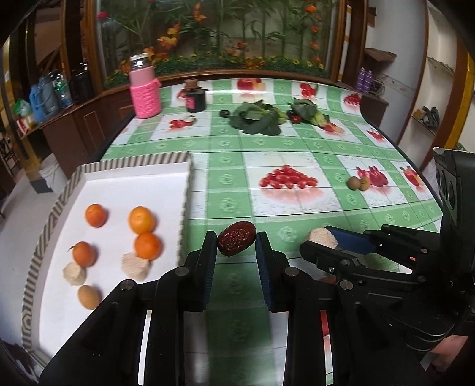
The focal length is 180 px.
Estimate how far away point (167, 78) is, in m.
0.941
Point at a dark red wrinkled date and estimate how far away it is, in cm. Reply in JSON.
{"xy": [237, 242], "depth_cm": 11.6}
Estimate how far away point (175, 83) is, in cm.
99.2
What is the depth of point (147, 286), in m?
0.069
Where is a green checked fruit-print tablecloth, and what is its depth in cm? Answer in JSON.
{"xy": [297, 148], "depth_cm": 33.6}
